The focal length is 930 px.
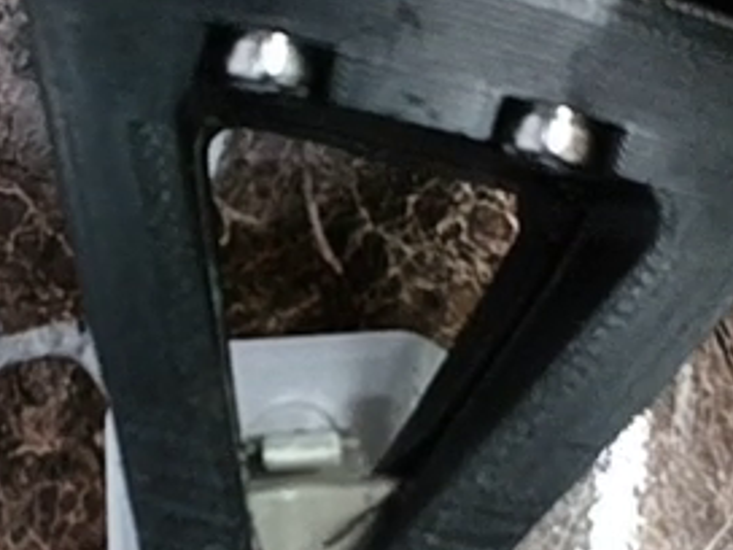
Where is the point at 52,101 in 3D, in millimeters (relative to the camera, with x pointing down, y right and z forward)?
(-12, -22, 62)

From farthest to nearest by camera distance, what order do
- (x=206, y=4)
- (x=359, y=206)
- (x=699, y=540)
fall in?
(x=359, y=206), (x=699, y=540), (x=206, y=4)

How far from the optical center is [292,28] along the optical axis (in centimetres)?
6.0

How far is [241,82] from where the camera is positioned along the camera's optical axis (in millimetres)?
62

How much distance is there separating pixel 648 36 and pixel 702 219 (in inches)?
0.57

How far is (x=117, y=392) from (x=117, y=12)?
0.098ft

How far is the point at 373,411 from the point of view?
115mm

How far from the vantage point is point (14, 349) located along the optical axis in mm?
135

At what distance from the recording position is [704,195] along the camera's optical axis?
6.5cm

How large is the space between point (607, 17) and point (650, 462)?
93 mm

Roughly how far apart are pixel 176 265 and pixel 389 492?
3.1 cm

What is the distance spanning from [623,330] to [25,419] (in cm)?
9.4

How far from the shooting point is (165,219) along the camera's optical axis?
2.58 inches

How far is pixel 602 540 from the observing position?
13.0cm

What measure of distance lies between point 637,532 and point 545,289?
0.067 m

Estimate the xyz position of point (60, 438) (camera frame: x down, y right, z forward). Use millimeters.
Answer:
(24, -45, 129)

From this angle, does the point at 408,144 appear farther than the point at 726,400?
No

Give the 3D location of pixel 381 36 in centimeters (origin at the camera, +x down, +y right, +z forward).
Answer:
(-1.6, 0.1, 6.0)

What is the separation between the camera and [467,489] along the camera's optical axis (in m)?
0.075

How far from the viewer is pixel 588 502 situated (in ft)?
0.433

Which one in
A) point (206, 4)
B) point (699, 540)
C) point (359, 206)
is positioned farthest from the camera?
point (359, 206)

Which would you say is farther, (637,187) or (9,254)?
(9,254)

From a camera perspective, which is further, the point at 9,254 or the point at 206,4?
the point at 9,254
